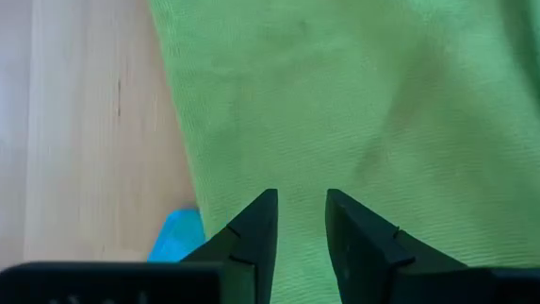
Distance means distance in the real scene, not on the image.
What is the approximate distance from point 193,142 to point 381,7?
12.4cm

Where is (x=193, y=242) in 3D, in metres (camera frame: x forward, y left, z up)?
(0.177, 0.044, -0.052)

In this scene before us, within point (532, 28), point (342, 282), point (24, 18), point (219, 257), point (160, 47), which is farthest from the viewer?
point (24, 18)

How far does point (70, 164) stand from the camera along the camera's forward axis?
0.21 metres

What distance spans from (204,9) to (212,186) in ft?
0.34

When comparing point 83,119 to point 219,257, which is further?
point 83,119

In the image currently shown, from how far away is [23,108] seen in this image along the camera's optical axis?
0.21 meters

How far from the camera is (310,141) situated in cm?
16.2

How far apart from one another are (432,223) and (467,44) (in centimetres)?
8.6

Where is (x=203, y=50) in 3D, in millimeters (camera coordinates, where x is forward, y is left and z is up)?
(178, 39, 59)

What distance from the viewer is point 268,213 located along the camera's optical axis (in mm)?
83

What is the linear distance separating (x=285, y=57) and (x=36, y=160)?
18.7 cm

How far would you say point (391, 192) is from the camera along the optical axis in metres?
0.15

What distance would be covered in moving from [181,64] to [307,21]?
3.02 inches

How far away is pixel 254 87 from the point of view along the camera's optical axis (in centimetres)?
17.0

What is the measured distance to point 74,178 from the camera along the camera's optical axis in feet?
0.67

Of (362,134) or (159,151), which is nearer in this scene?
(362,134)

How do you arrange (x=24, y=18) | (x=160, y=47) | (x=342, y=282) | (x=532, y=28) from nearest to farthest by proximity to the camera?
(x=342, y=282) < (x=532, y=28) < (x=160, y=47) < (x=24, y=18)

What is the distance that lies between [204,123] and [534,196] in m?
0.17

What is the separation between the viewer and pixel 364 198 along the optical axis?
6.03 inches

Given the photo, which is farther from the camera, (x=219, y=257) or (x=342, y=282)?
(x=342, y=282)

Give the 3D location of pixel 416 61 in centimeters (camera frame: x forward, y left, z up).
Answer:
(14.8, -7.2, 4.4)

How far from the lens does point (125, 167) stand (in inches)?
7.64
